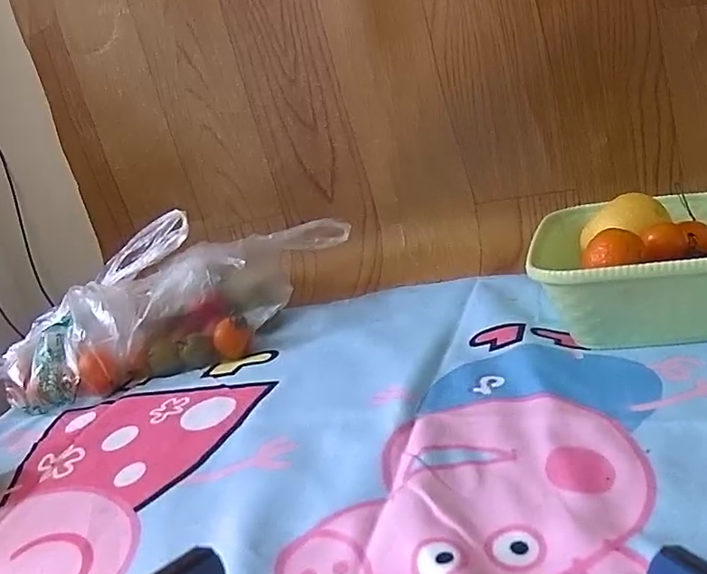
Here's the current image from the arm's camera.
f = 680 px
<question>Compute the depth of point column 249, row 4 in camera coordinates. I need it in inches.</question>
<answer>22.3 inches.</answer>
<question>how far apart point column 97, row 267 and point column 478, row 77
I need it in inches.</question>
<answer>18.4 inches.</answer>
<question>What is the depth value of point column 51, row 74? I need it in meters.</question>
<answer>0.651 meters.</answer>
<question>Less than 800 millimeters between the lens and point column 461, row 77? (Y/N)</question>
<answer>Y.</answer>
